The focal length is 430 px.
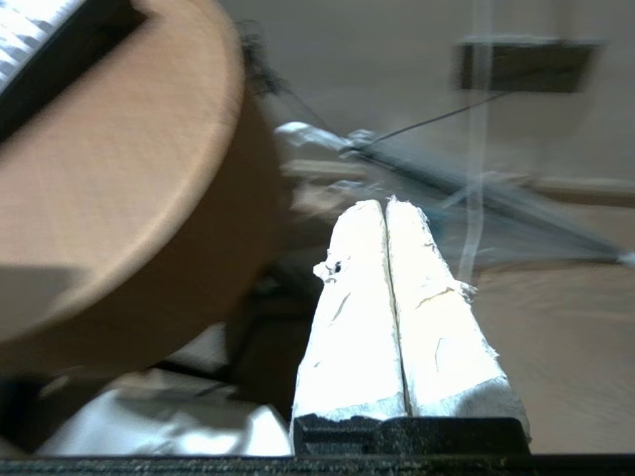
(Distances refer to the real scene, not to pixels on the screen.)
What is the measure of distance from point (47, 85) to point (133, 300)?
8.28 inches

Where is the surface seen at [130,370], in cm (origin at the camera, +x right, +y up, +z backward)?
(-17.4, -12.4, -40.4)

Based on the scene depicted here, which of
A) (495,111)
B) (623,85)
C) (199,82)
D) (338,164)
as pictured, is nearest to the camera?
(199,82)

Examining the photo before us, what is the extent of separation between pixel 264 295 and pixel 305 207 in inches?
8.81

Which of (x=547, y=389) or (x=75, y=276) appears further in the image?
(x=547, y=389)

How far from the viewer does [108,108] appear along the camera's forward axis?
0.373 m

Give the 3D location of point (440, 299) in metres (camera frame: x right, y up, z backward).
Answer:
(0.024, -0.012, -0.083)

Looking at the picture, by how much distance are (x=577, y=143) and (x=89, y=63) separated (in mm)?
711

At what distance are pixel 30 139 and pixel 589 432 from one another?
88.8cm

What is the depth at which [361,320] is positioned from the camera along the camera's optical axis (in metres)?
0.079

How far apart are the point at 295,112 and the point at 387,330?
0.714m

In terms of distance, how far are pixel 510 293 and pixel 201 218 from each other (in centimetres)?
67.3

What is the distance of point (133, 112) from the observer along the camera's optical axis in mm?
365

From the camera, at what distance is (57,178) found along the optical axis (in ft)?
1.163

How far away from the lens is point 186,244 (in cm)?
32.7

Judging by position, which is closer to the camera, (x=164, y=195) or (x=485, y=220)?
(x=164, y=195)

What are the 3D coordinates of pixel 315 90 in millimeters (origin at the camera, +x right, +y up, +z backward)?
(-4, 241, -701)

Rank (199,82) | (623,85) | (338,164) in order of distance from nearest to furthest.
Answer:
(199,82), (623,85), (338,164)

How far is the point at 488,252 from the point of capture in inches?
31.37

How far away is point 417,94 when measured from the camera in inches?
26.16

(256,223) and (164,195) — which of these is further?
(256,223)

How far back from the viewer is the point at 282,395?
0.829m

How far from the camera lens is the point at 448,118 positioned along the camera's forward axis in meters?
0.696
